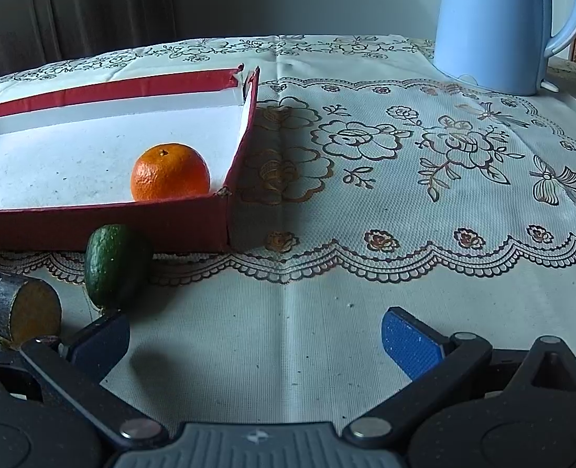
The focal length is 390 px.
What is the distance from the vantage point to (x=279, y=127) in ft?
0.963

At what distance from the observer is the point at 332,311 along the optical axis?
16.2cm

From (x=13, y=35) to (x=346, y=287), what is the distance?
928mm

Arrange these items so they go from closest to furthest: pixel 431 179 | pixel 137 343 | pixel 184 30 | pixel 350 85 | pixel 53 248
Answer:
pixel 137 343 → pixel 53 248 → pixel 431 179 → pixel 350 85 → pixel 184 30

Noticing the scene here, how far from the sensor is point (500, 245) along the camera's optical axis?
0.193m

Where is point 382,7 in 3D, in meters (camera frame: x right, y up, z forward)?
(0.257, 0.585, 0.879)

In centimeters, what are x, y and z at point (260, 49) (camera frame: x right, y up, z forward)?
(-3.4, 24.7, 48.4)

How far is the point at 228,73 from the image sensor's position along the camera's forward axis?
1.013ft

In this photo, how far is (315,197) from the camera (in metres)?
0.223

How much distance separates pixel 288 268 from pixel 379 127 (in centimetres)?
17.0

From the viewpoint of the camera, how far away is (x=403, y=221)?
21.0 cm

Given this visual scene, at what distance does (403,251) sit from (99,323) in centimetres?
14.3

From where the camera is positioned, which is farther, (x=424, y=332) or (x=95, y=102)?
(x=95, y=102)

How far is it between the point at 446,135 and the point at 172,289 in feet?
0.764

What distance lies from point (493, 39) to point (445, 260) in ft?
1.072

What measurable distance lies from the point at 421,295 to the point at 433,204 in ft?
0.241

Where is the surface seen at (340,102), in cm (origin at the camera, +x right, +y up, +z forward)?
(4.9, 11.7, 33.6)

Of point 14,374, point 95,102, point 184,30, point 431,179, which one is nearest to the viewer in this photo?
point 14,374

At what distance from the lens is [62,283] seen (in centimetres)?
17.3

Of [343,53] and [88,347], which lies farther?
[343,53]

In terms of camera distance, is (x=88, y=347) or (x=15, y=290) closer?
(x=88, y=347)

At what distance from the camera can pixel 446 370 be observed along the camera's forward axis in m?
0.076

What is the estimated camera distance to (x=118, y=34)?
3.261ft
